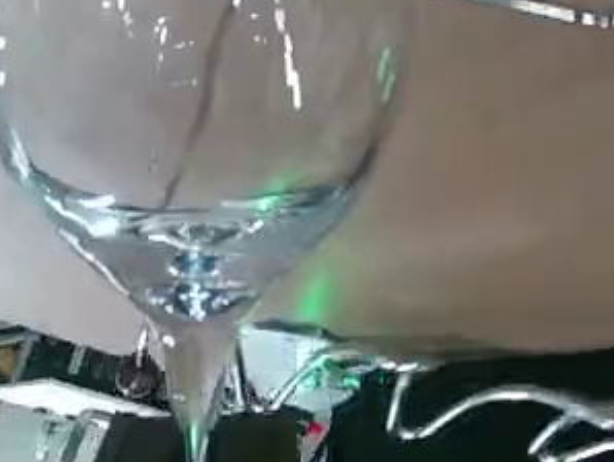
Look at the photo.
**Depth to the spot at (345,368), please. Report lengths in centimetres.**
The camera is 131.2 cm from the spot at (345,368).

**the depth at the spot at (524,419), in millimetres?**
Looks like 1376 mm.

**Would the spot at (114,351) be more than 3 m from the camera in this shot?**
no

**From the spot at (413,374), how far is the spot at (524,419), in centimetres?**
Straight line: 19.6 cm.

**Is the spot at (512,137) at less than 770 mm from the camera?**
yes

